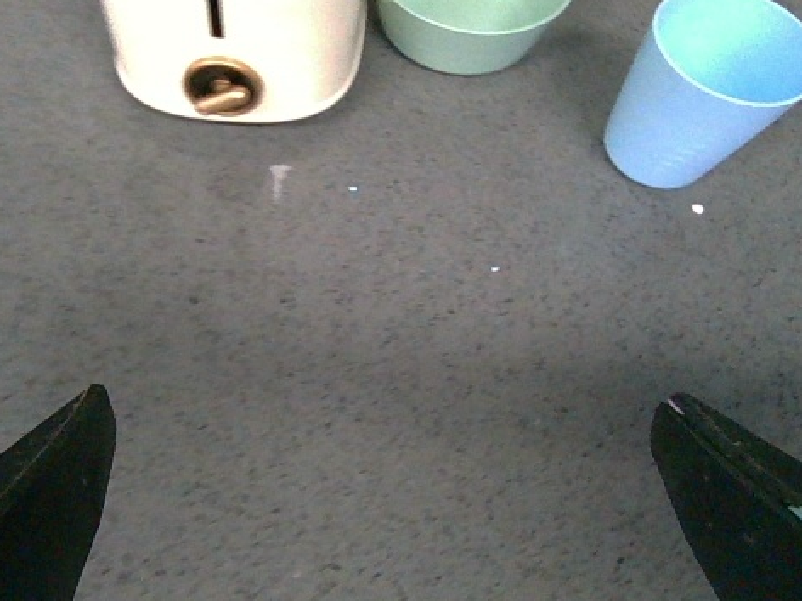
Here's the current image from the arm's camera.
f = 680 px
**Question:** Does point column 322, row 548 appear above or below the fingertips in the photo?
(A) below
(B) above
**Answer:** (A)

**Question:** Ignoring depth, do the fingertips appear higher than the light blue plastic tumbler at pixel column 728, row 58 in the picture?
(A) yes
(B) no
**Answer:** (B)

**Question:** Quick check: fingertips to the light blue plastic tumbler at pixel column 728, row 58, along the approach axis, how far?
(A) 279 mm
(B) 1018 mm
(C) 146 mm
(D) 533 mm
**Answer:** (A)

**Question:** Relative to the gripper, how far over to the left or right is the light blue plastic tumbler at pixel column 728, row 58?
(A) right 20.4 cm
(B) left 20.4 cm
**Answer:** (A)

